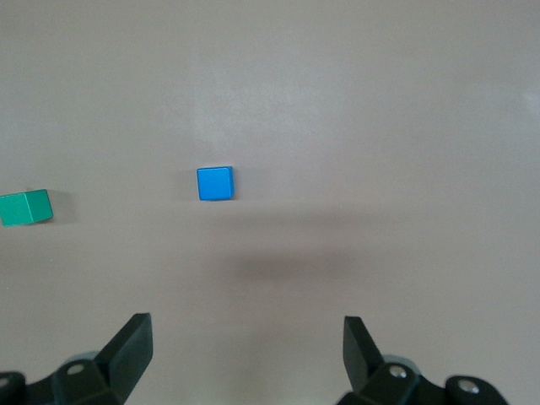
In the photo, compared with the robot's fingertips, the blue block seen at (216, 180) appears higher.
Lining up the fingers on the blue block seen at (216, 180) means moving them 7.2 centimetres left and 5.5 centimetres up.
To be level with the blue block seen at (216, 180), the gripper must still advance 35.0 centimetres.
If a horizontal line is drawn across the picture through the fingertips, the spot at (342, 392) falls below it.
